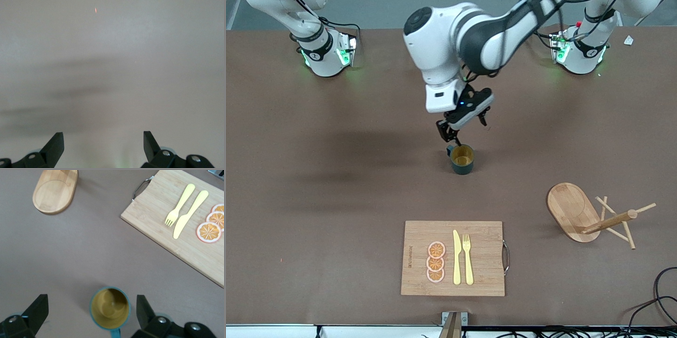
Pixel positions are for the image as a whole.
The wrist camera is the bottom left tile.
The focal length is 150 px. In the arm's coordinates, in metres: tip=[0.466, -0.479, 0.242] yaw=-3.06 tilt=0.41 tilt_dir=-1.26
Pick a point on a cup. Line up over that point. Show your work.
Cup: at (110, 308)
Spot straight below the gripper: (107, 298)
Gap right in the picture ~ 0.006 m
Gap up in the picture ~ -0.024 m
Picture right, in the arm's axes = (cos(yaw), sin(yaw)) = (cos(-3.06), sin(-3.06)) = (-0.997, -0.082)
Picture up, in the arm's axes = (-sin(yaw), cos(yaw)) = (0.082, -0.997)
Move = gap right * picture right + gap up * picture up = 0.006 * (-0.997, -0.082) + (-0.024) * (0.082, -0.997) = (-0.008, 0.023) m
Goal = tip + move = (0.466, -0.479) + (-0.008, 0.023) = (0.458, -0.456) m
Distance to move = sqrt((-0.008)**2 + 0.023**2) = 0.024 m
Lined up to begin with (within 0.02 m)? 0.024 >= 0.02, so no
